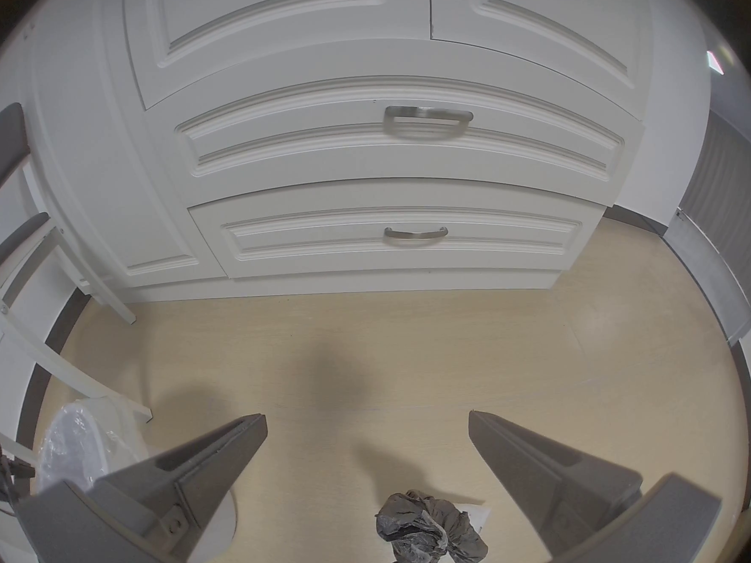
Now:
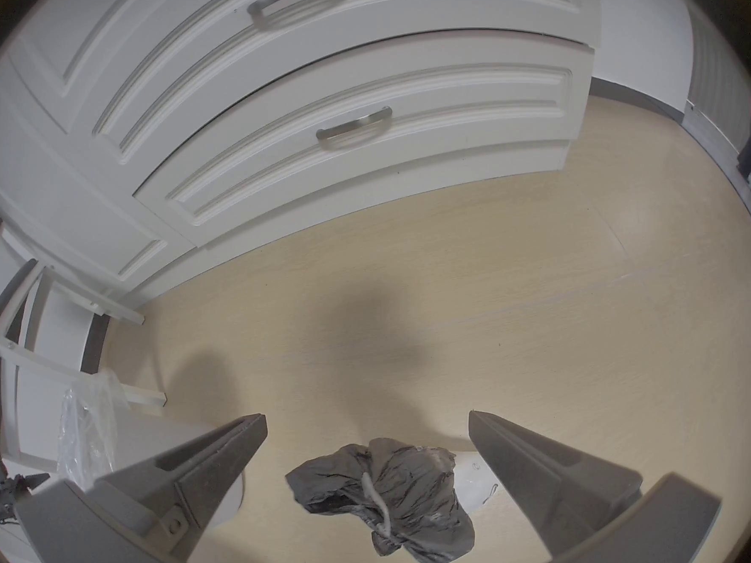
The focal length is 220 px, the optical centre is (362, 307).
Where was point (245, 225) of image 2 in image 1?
[284, 275]
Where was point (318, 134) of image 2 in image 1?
[386, 231]
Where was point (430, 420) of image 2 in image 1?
[431, 479]
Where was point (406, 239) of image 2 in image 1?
[425, 329]
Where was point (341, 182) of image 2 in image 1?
[384, 268]
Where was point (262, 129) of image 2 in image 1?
[342, 209]
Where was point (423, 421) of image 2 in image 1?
[426, 479]
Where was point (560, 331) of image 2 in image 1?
[531, 419]
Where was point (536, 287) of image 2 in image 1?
[517, 384]
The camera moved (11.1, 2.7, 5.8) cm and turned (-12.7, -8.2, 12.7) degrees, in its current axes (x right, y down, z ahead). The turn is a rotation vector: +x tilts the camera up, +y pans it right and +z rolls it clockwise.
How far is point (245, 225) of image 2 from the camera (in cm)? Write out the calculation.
Match in image 1: (284, 275)
Lens distortion: too large to triangulate
Depth ≈ 39.7 cm
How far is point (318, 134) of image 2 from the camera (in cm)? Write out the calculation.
Match in image 1: (386, 231)
Lens distortion: too large to triangulate
Depth ≈ 25.4 cm
